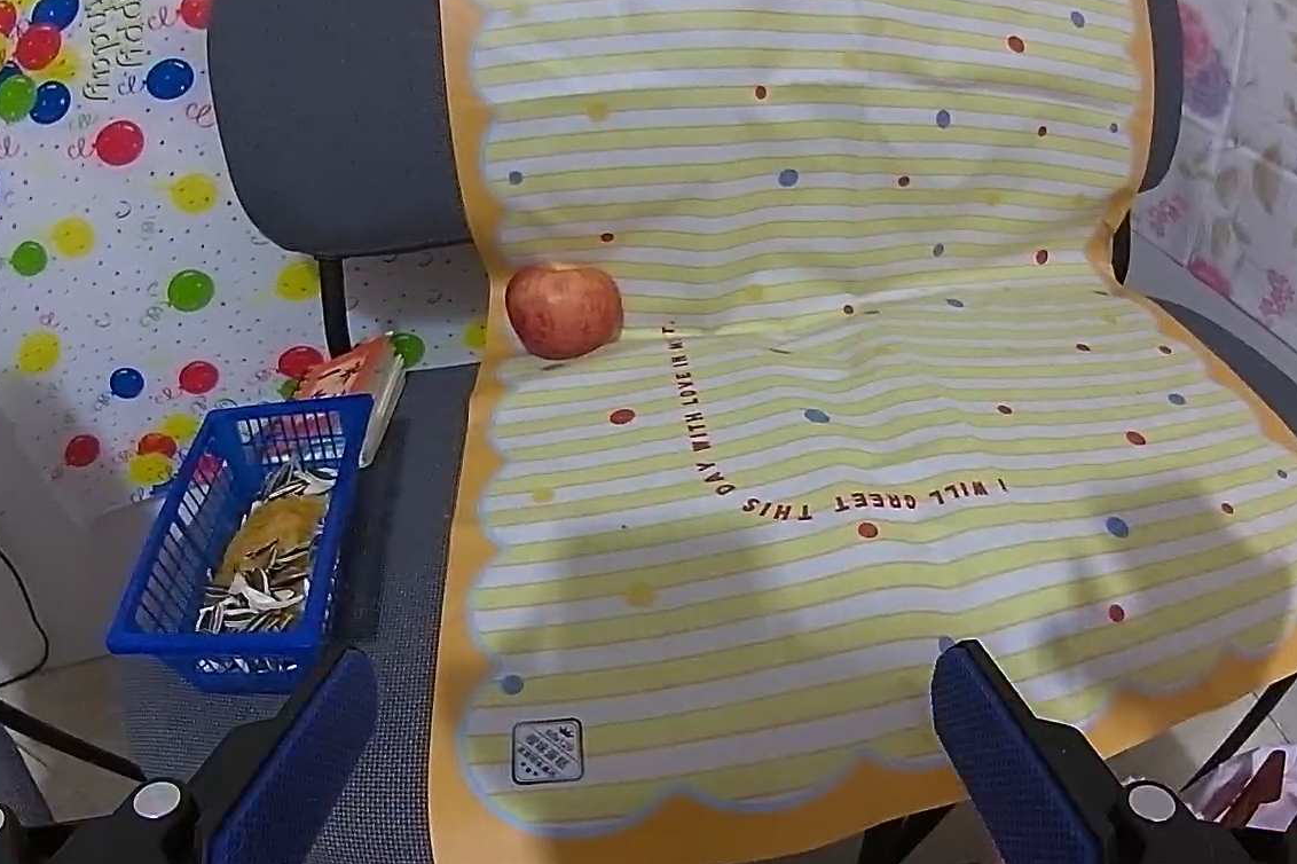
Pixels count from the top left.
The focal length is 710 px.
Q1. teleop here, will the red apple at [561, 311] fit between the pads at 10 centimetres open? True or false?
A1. true

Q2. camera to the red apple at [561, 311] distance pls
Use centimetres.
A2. 47.2 centimetres

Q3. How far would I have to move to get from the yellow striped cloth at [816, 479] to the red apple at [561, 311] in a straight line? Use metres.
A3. 0.215 metres

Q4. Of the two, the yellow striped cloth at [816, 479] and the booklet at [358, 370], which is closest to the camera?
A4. the yellow striped cloth

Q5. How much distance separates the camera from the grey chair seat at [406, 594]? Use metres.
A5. 0.337 metres

